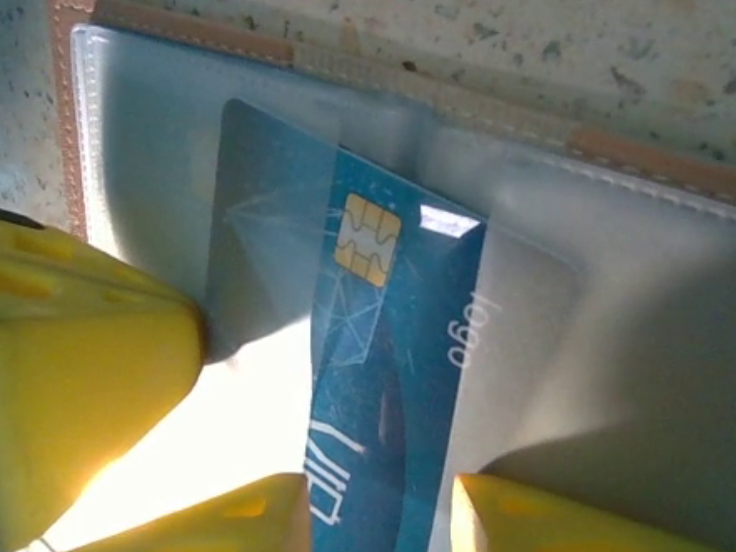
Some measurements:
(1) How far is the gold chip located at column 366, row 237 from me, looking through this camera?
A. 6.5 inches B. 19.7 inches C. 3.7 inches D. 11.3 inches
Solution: C
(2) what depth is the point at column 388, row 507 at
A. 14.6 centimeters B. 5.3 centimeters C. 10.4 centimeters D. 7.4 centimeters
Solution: C
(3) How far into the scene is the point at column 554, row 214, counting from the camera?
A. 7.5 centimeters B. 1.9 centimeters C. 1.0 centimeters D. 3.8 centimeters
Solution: A
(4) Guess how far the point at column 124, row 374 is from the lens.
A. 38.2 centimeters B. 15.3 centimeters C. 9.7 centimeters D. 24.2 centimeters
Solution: C
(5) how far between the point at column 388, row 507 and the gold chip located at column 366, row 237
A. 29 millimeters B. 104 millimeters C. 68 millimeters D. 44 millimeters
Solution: D
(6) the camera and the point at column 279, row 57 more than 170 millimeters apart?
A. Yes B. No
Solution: B
